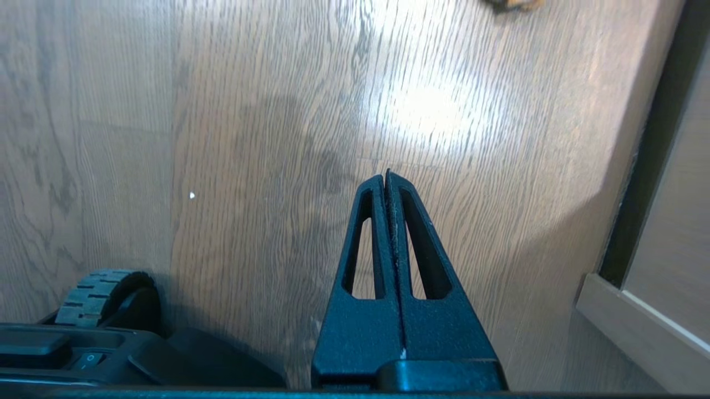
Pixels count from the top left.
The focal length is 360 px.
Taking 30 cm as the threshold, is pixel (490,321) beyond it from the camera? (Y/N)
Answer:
Y
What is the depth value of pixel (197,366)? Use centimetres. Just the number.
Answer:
37.3
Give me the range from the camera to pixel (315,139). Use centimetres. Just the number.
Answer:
49.2
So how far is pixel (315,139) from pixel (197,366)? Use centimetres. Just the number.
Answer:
30.6
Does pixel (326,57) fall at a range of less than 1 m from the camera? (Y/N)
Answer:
Y
